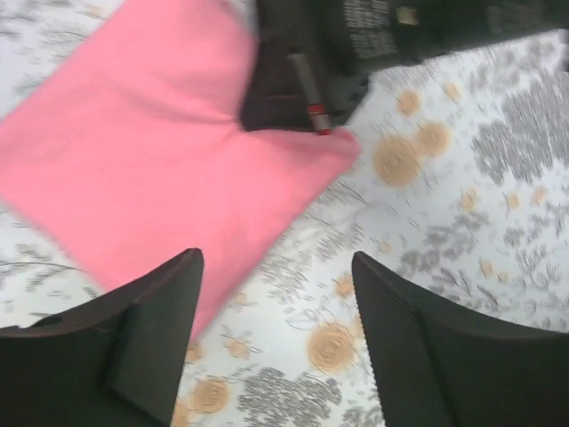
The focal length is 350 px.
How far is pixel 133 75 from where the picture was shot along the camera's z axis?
0.259 metres

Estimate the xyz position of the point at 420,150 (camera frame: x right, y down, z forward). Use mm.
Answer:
(129, -59, 313)

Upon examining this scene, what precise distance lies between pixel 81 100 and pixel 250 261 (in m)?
0.177

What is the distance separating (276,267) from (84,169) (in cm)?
16.8

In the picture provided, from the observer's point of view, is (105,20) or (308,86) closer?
(308,86)

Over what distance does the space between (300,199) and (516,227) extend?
0.210m

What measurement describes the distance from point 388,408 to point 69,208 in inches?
10.07

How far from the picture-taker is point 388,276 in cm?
11.1

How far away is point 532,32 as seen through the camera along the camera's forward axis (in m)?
0.138

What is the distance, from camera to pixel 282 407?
285mm

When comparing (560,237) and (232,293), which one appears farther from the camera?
(560,237)

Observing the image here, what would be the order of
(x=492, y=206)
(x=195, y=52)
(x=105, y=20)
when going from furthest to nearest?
(x=492, y=206) → (x=105, y=20) → (x=195, y=52)

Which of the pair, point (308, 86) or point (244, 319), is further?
point (244, 319)

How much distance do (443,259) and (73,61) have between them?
1.126 feet

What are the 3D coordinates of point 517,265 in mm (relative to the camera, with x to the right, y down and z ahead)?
(223, 45, 320)

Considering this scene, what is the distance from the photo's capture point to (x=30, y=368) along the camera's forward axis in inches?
1.94

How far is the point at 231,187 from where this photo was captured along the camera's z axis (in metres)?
0.276

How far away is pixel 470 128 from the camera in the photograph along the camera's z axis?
321 mm

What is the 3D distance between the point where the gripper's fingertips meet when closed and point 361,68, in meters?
0.113

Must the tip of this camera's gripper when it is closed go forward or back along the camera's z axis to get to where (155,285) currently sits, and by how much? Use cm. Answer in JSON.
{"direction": "back", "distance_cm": 4.9}

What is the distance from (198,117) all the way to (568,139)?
349mm

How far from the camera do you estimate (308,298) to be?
11.54 inches

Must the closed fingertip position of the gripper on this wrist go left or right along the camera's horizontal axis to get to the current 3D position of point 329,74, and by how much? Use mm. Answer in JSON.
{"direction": "right", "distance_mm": 28}

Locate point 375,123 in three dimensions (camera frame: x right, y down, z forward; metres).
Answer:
(0.087, -0.083, 0.309)

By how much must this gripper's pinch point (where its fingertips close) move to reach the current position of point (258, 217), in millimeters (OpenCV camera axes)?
(-14, -17, 131)

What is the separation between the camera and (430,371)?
0.071 meters

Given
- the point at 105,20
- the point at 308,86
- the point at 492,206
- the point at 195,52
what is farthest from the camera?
the point at 492,206
